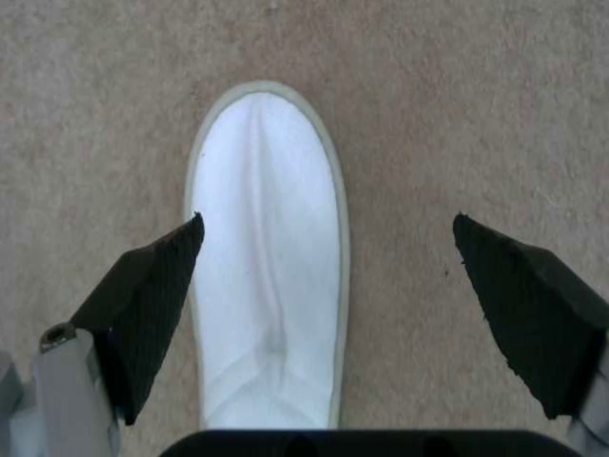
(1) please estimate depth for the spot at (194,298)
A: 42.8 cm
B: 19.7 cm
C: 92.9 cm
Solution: B
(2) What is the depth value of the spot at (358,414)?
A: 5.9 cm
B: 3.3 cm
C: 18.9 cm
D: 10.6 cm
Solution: C
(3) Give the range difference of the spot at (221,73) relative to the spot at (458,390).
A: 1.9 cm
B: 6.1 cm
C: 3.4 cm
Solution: C
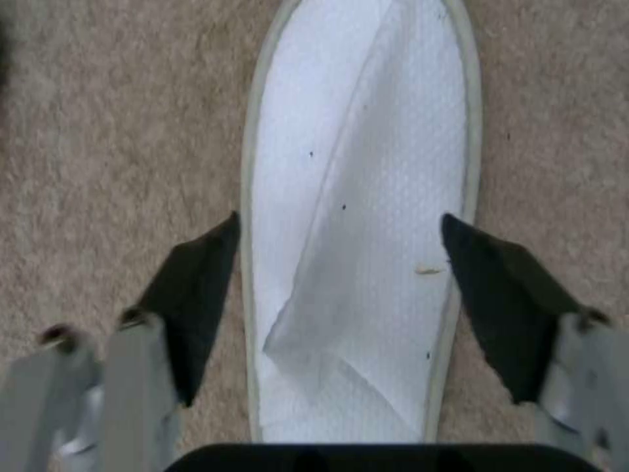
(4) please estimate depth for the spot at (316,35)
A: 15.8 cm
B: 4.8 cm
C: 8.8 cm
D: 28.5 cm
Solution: A
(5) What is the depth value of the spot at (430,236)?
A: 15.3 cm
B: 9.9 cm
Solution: A
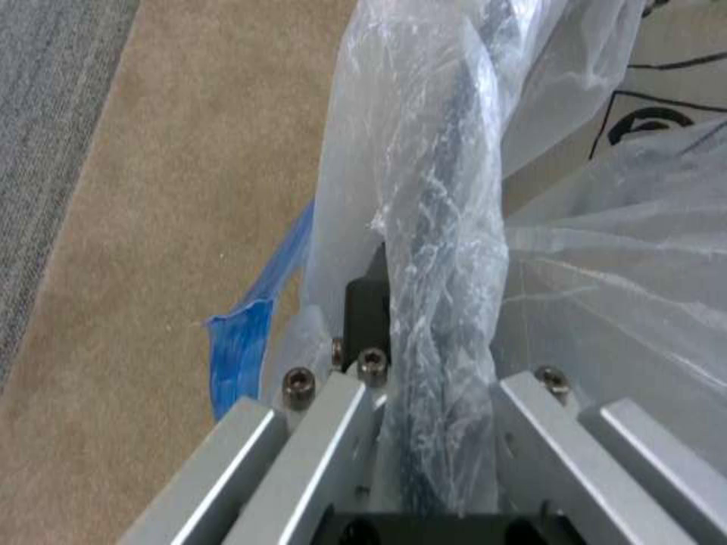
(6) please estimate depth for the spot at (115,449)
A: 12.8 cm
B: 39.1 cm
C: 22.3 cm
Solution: B
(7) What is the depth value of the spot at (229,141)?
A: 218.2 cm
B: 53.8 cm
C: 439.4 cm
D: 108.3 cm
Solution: B
